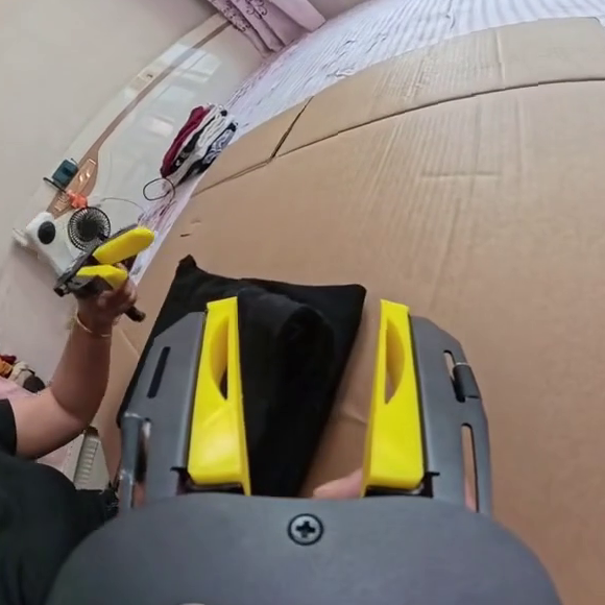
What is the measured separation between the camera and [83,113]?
8.192ft

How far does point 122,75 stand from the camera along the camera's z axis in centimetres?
273.8

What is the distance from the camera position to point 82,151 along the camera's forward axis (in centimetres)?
254.9

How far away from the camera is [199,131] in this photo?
206.4 cm

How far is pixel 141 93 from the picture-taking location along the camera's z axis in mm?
2925

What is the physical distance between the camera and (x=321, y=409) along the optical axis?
41.7 cm
